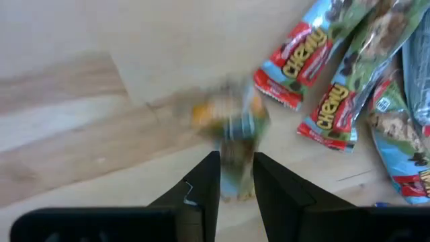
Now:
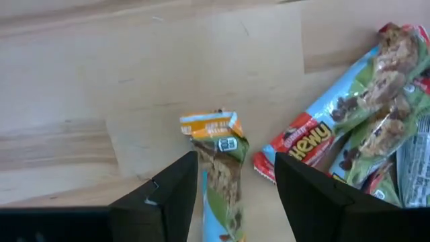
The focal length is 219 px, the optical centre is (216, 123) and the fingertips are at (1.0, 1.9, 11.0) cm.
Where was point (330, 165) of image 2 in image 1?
[331, 76]
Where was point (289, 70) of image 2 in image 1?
out of view
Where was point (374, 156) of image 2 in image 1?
[375, 57]
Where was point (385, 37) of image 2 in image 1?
out of view
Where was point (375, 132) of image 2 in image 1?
[374, 30]
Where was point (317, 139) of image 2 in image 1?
[313, 45]
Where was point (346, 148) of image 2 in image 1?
[347, 55]
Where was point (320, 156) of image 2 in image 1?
[319, 63]
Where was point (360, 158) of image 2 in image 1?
[360, 61]
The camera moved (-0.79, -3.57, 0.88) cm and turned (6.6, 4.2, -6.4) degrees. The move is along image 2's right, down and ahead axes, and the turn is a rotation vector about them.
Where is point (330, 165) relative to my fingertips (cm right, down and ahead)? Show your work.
In image 1: (331, 76)
Lens distortion: small
With the camera's turn undone = (331, 76) rotated by (-6.6, -4.2, 6.4) degrees = (313, 115)
Shift in y = 115 - 165 = -50 px
Pixels from centre = 115 - 123 = -8 px
Depth = (focal length · move down - pixels from centre · move ahead) / shift = (219 · (-3.57) - (-8) · 0.88) / (-50) = (-781.83 - (-7.04)) / (-50) = -774.79 / (-50) = 15.5 cm
Right of the camera = (x - centre x) · depth / focal length = (330 - 216) · 15.5 / 219 = 8.1 cm
Down from the camera = (y - centre y) · depth / focal length = (165 - 123) · 15.5 / 219 = 3.0 cm
Offset = (right, down, depth) - fingertips = (8.1, 3.0, 15.5) - (1.0, 1.9, 11.0) = (7.1, 1.1, 4.5) cm
Between the fingers? no
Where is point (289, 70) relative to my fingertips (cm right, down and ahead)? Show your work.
In image 1: out of view, so can't triangulate
Estimated depth ≈ 13.7 cm
Right of the camera = (x - centre x) · depth / focal length = (289 - 216) · 13.7 / 219 = 4.6 cm
Down from the camera = (y - centre y) · depth / focal length = (70 - 123) · 13.7 / 219 = -3.3 cm
Offset = (right, down, depth) - fingertips = (4.6, -3.3, 13.7) - (1.0, 1.9, 11.0) = (3.6, -5.2, 2.7) cm
Between the fingers? no
